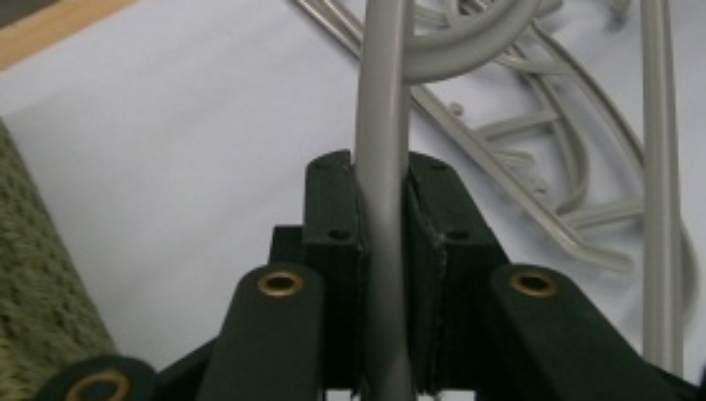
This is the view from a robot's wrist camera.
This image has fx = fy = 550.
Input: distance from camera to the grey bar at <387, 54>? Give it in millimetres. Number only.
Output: 105
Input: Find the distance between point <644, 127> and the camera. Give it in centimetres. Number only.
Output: 32.9
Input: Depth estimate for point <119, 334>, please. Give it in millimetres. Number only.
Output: 276
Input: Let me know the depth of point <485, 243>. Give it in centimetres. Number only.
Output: 7.9
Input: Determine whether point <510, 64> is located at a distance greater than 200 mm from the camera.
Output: Yes
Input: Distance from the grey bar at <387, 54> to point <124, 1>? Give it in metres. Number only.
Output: 0.457
